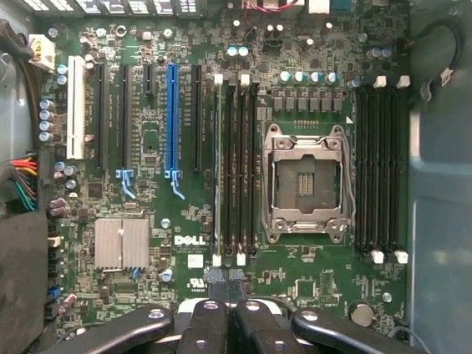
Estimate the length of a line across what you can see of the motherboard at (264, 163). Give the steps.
Real size ≈ 30.5 cm
Edge pixels: (56, 162), (405, 165)
Size in the image = √((405 − 56)² + (165 − 162)²) = 349 px
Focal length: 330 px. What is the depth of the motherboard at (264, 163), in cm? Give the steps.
Depth = focal length × real size / size in the image = 330 × 30.5 / 349 = 28.8 cm
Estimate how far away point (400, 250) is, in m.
0.28
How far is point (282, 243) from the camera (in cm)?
28.9
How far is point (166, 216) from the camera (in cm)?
28.8
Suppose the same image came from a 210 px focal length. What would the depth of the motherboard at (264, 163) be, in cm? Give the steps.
Depth = focal length × real size / size in the image = 210 × 30.5 / 349 = 18.4 cm
